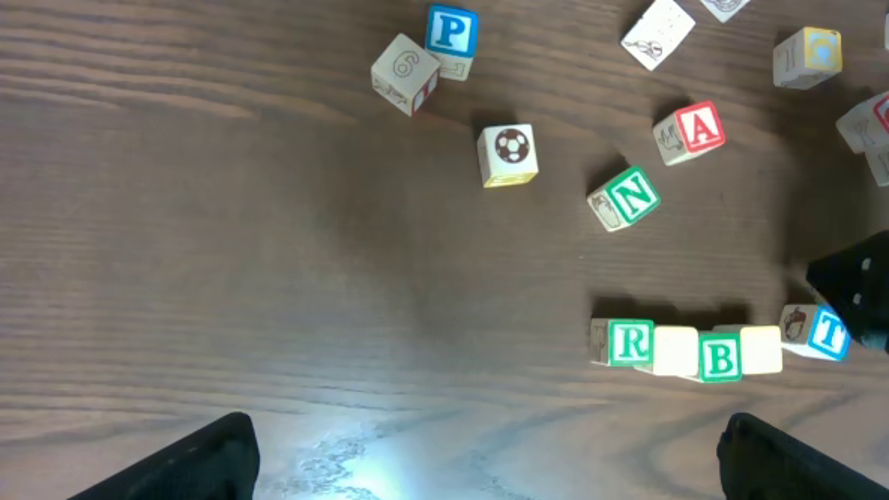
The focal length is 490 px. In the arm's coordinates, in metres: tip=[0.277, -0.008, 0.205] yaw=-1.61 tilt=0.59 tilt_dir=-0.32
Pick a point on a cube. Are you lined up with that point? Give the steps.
Cube: at (406, 69)
Going straight down, the gripper lands at: (418, 360)
Gap right in the image ≈ -0.014 m
Gap up in the image ≈ 0.173 m
Image right, in the arm's axes = (cos(yaw), sin(yaw)) = (cos(-1.61), sin(-1.61)) = (-0.039, -0.999)
Image up, in the arm's axes = (-sin(yaw), cos(yaw)) = (0.999, -0.039)
Move = gap right · image right + gap up · image up = -0.014 · (-0.039, -0.999) + 0.173 · (0.999, -0.039) = (0.173, 0.007) m
Target = tip + move = (0.277, -0.008) + (0.173, 0.007) = (0.450, -0.001) m
Length of the move = √(0.173² + 0.007²) = 0.173 m
Lined up (within 0.02 m)? 0.173 ≥ 0.02, so no
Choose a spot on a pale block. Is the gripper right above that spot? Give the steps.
Pale block: at (505, 143)
Going straight down, the gripper lands at: (418, 360)
Gap right in the image ≈ 0.046 m
Gap up in the image ≈ 0.132 m
Image right, in the arm's axes = (cos(yaw), sin(yaw)) = (cos(-1.61), sin(-1.61)) = (-0.039, -0.999)
Image up, in the arm's axes = (-sin(yaw), cos(yaw)) = (0.999, -0.039)
Move = gap right · image right + gap up · image up = 0.046 · (-0.039, -0.999) + 0.132 · (0.999, -0.039) = (0.130, -0.051) m
Target = tip + move = (0.277, -0.008) + (0.130, -0.051) = (0.407, -0.059) m
Length of the move = √(0.130² + (-0.051)²) = 0.140 m
Lined up (within 0.02 m)? 0.140 ≥ 0.02, so no
